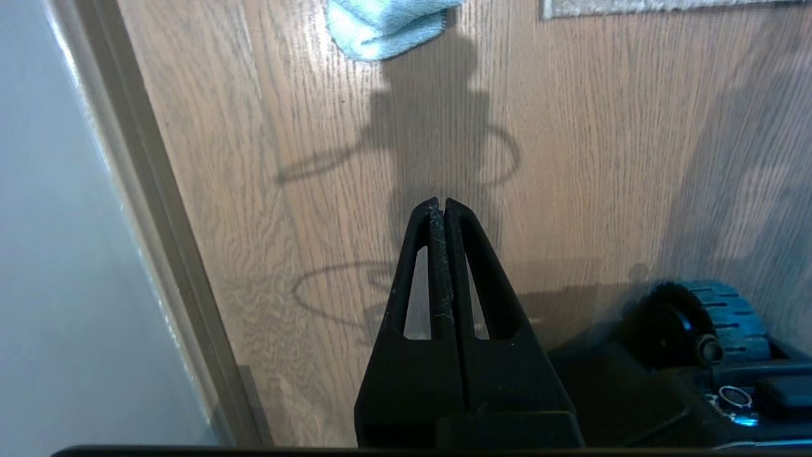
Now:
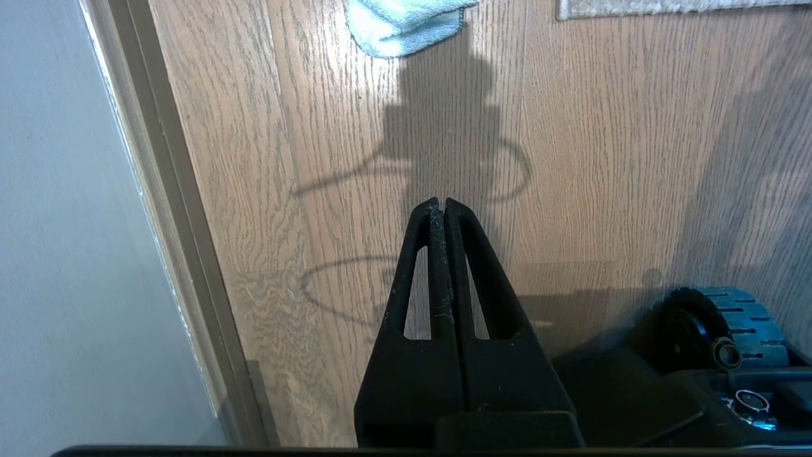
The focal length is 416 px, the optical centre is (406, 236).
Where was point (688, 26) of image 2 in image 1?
[671, 24]
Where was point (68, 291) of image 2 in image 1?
[48, 311]
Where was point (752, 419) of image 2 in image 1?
[735, 415]
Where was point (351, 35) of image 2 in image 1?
[332, 38]
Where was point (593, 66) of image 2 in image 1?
[578, 66]
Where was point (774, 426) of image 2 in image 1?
[756, 421]
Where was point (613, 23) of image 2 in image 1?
[597, 21]
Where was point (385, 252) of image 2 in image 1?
[374, 255]
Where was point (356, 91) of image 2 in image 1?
[339, 95]
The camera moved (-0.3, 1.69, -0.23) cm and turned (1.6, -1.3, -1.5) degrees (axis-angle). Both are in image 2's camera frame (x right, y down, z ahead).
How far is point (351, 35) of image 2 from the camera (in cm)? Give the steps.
Match in image 1: (332, 38)
Lens distortion: small
Without the rotation = (332, 38) rotated by (-1.6, 1.3, 1.5) degrees = (348, 51)
Disparity in y = 51 - 35 = 16 px
Pixels from centre = 51 - 236 = -185 px
Depth = (focal length * move down - pixels from centre * move ahead) / disparity = (416 * 1.69 - (-185) * (-0.23)) / 16 = (703.04 - 42.55) / 16 = 660.49 / 16 = 41.3 cm
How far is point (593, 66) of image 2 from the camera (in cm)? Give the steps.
Match in image 1: (578, 66)
Lens distortion: small
Without the rotation = (578, 66) rotated by (-1.6, 1.3, 1.5) degrees = (591, 82)
Disparity in y = 82 - 66 = 16 px
Pixels from centre = 82 - 236 = -154 px
Depth = (focal length * move down - pixels from centre * move ahead) / disparity = (416 * 1.69 - (-154) * (-0.23)) / 16 = (703.04 - 35.42) / 16 = 667.62 / 16 = 41.7 cm
